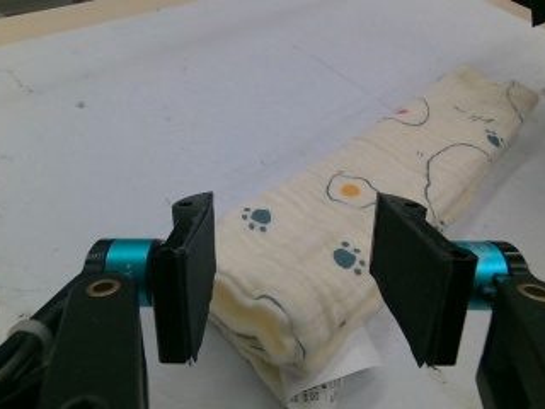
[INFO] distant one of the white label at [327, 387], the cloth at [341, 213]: the cloth
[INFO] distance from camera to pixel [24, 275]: 165 millimetres
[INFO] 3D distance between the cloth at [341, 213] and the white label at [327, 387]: 79 millimetres
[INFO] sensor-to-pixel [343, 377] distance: 147 millimetres
